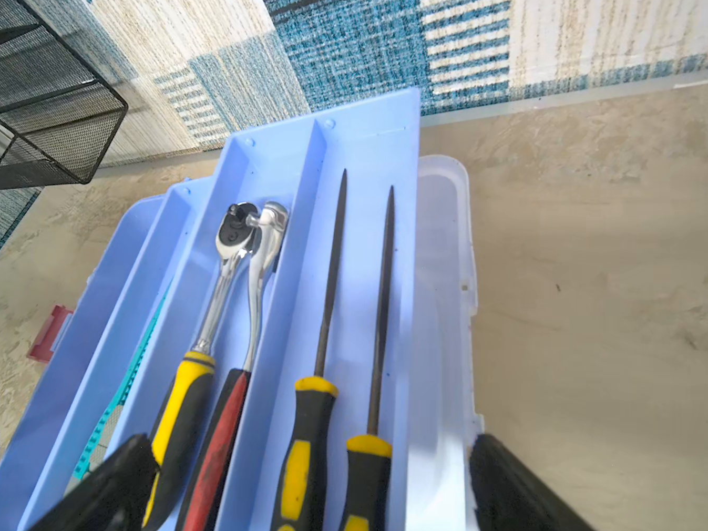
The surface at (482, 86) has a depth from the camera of 36 centimetres.
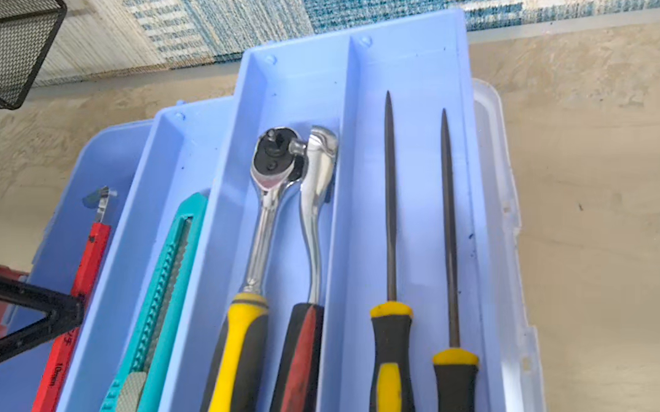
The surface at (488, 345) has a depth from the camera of 13 centimetres.
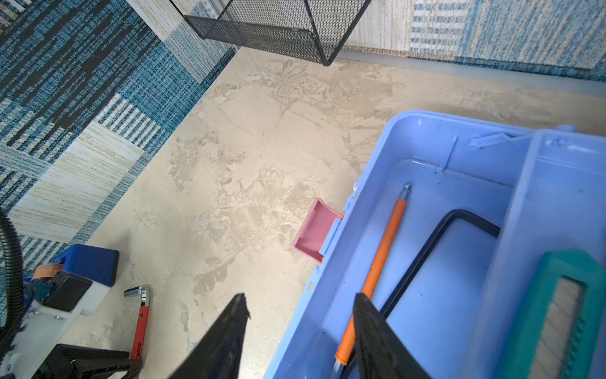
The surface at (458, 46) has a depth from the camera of 29 centimetres.
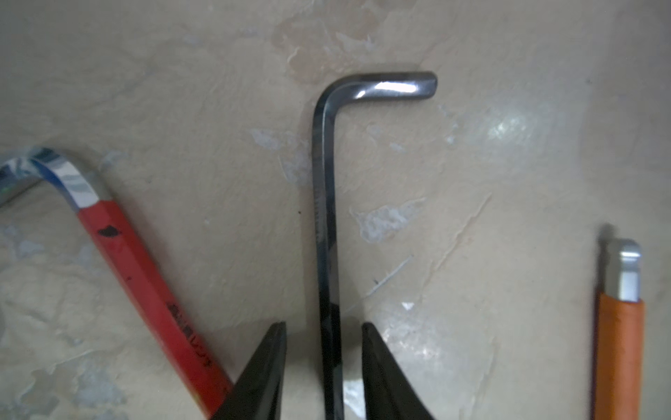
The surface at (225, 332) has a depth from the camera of 10 centimetres.
